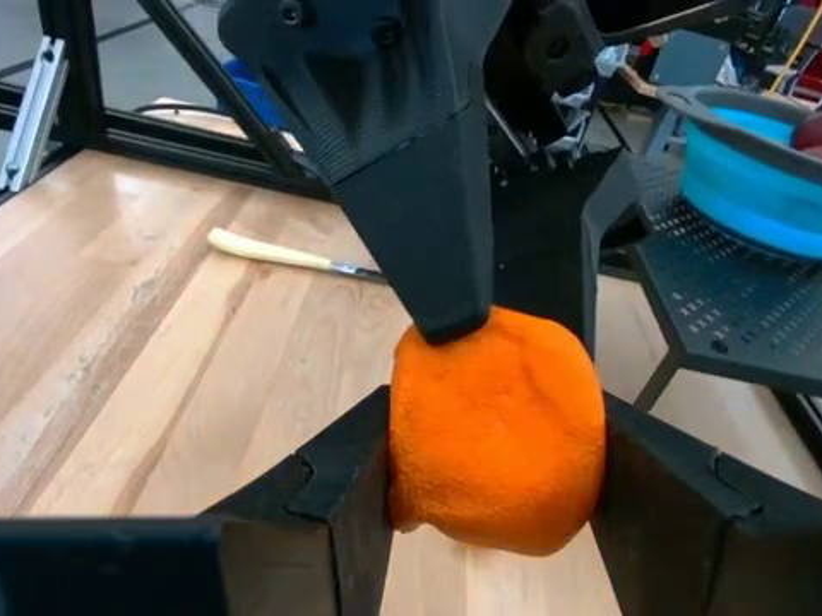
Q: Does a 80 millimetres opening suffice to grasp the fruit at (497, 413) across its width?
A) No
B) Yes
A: B
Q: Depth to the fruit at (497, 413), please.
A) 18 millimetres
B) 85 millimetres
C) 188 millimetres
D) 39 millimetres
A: B
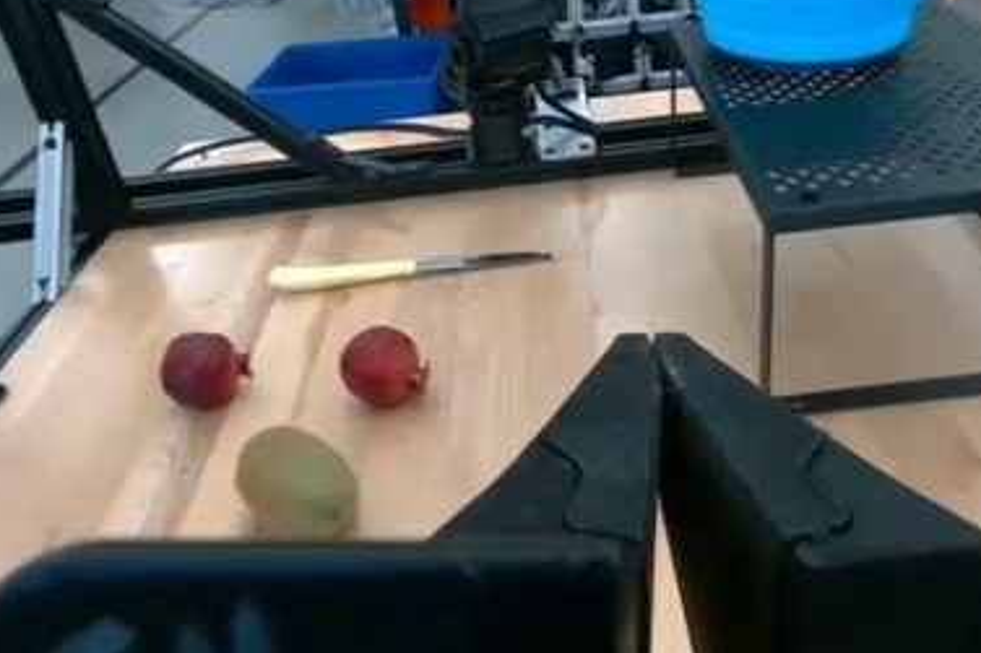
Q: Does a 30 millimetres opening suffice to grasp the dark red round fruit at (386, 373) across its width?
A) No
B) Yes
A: A
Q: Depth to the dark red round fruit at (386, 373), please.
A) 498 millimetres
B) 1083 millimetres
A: A
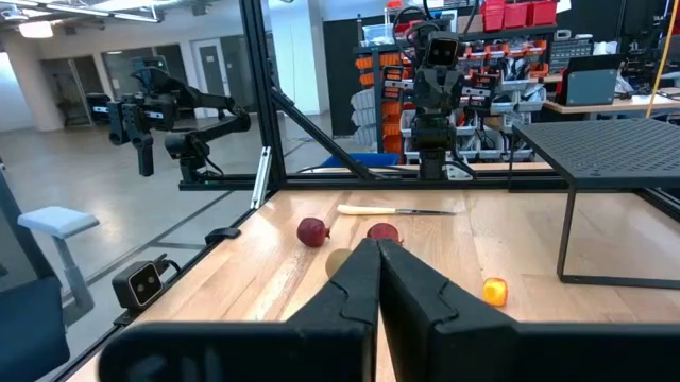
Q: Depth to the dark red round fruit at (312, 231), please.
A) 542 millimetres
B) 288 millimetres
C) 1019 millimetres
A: A
